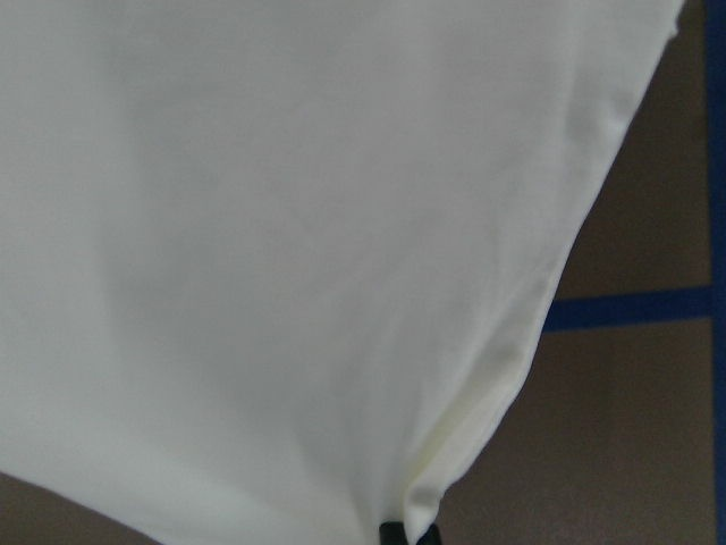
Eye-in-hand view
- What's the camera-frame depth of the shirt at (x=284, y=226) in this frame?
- 177 mm
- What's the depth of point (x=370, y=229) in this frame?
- 173 mm
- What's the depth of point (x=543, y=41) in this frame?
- 156 mm
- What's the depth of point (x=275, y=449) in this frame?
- 187 mm
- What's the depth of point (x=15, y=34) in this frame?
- 174 mm
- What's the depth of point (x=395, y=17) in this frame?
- 160 mm
